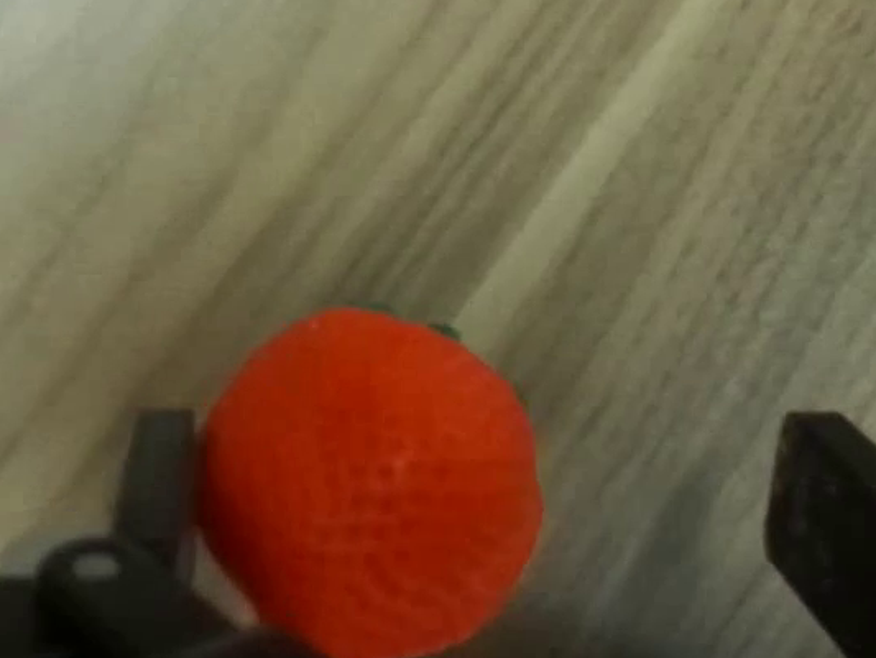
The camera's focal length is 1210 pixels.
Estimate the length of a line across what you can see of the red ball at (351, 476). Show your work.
True size ≈ 4.4 cm
Edge pixels: (220, 398), (519, 576)
Size in the image = √((519 - 220)² + (576 - 398)²) = 348 px
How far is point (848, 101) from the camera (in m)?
0.188
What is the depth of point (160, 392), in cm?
17.6
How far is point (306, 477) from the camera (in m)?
0.140
